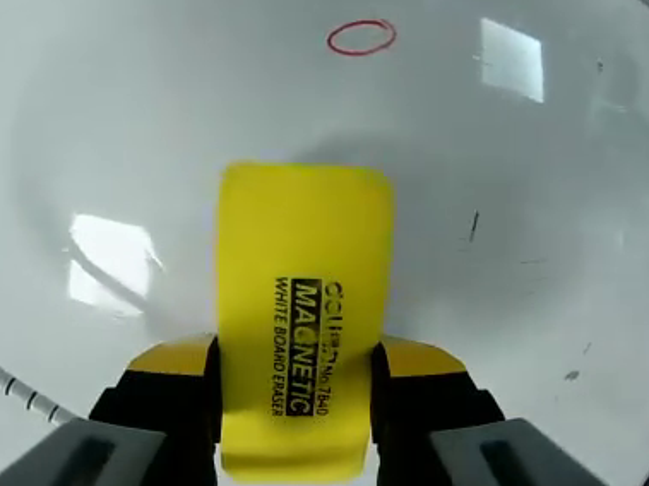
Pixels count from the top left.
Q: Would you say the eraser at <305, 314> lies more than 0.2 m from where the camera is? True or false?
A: False
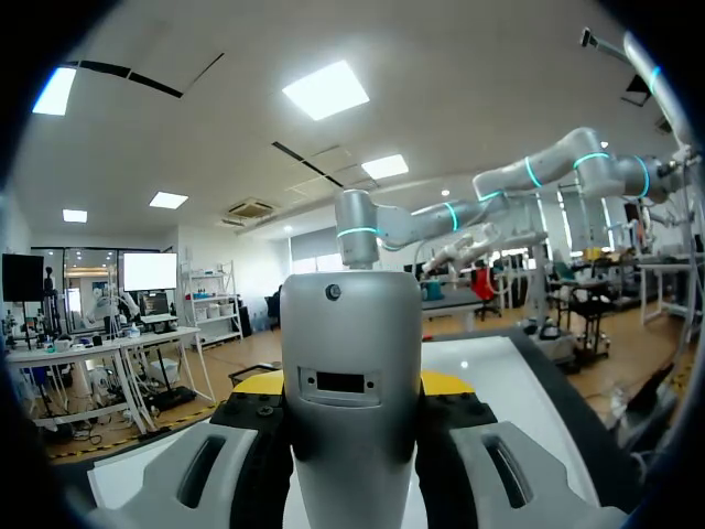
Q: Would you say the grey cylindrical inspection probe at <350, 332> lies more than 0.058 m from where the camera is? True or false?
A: True
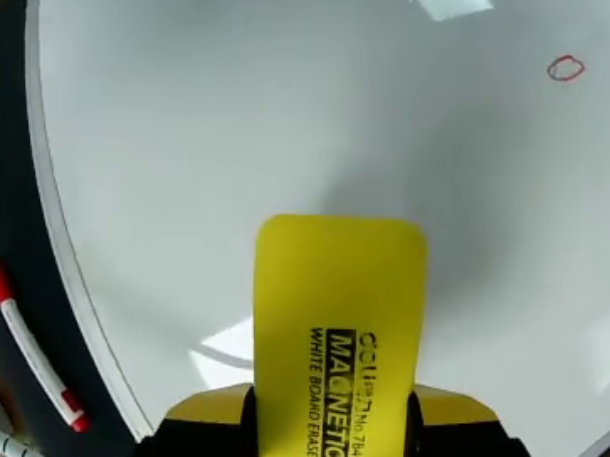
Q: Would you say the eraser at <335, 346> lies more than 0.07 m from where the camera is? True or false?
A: True
